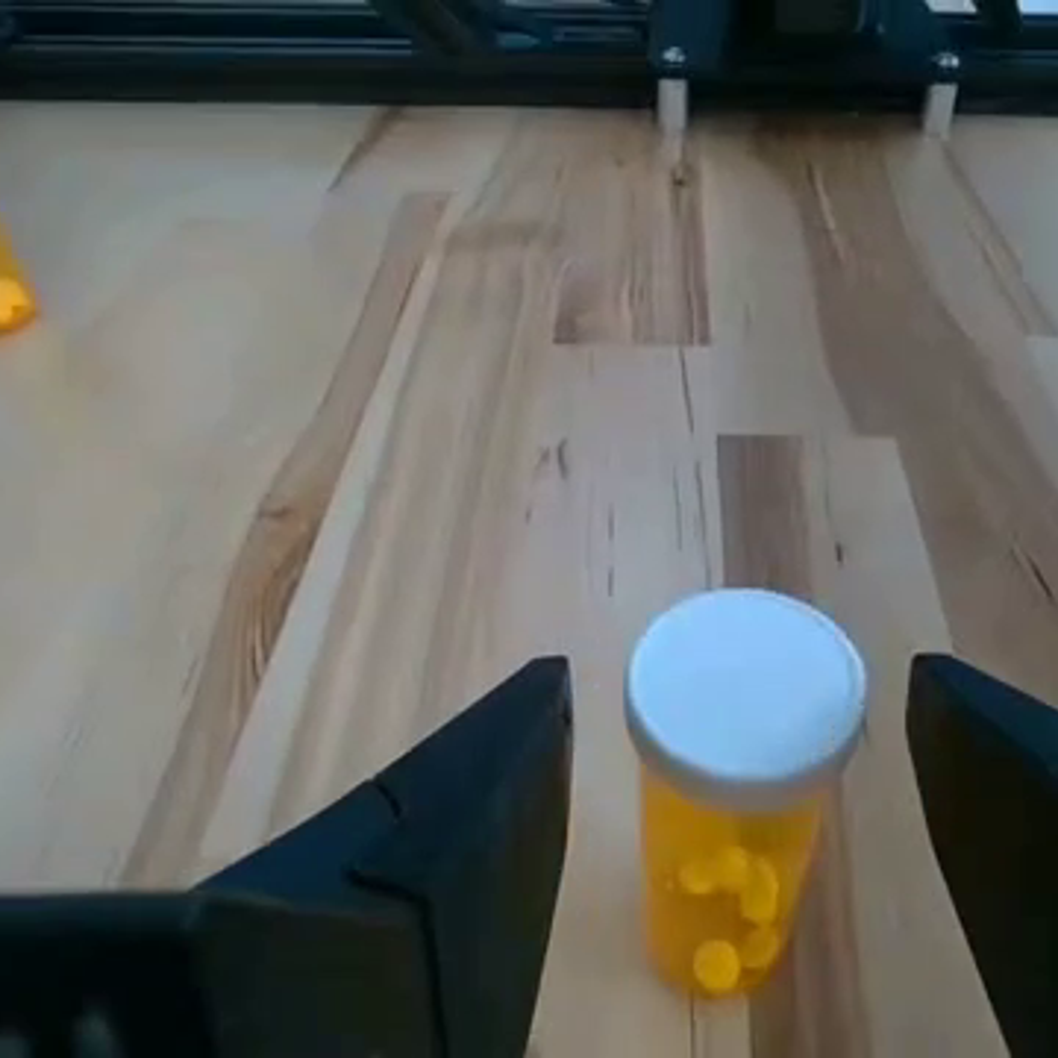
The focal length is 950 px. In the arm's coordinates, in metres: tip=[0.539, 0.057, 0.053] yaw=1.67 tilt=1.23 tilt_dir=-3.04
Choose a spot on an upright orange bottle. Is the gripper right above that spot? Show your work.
Upright orange bottle: at (736, 786)
Spot straight below the gripper: (759, 693)
Error right in the picture ≈ -0.003 m
Error up in the picture ≈ -0.015 m
Picture right, in the arm's axes = (cos(yaw), sin(yaw)) = (cos(1.67), sin(1.67)) = (-0.099, 0.995)
Picture up, in the arm's axes = (-sin(yaw), cos(yaw)) = (-0.995, -0.099)
Move = error right * picture right + error up * picture up = -0.003 * (-0.099, 0.995) + (-0.015) * (-0.995, -0.099) = (0.015, -0.002) m
Target = tip + move = (0.539, 0.057) + (0.015, -0.002) = (0.554, 0.055) m
Length of the move = sqrt(0.015^2 + (-0.002)^2) = 0.015 m
Lined up (within 0.02 m)? 0.015 < 0.02, so yes
